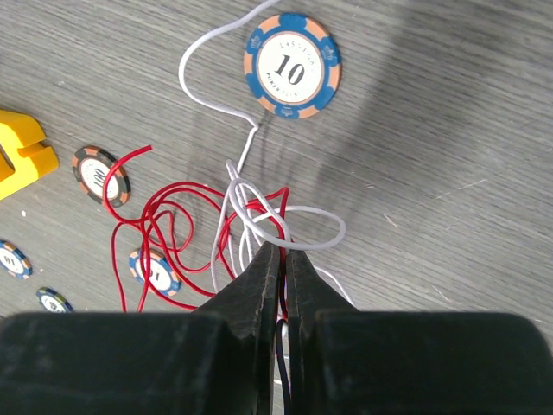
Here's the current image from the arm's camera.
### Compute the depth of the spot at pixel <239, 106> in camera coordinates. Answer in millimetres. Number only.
168

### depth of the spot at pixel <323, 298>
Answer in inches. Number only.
3.5

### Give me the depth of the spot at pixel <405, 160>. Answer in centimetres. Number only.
15.2

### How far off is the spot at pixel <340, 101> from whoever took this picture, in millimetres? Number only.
149

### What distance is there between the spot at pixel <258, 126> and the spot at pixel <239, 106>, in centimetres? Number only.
1.2

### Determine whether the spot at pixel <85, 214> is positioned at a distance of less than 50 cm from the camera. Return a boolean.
True

